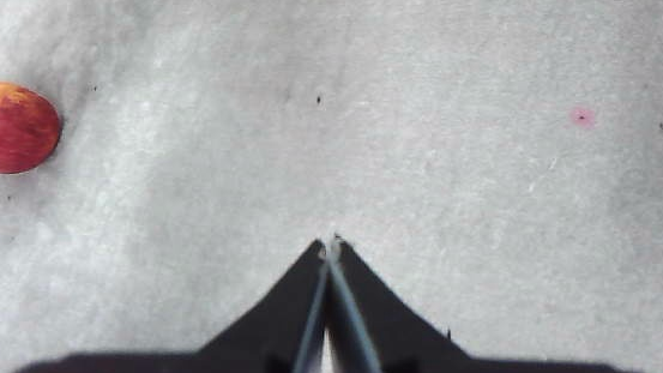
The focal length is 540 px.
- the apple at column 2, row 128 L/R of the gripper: left
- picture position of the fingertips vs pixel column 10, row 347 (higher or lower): higher
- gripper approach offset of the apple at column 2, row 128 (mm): 281
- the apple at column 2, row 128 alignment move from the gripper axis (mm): left 250 and down 63
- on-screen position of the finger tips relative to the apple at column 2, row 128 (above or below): below
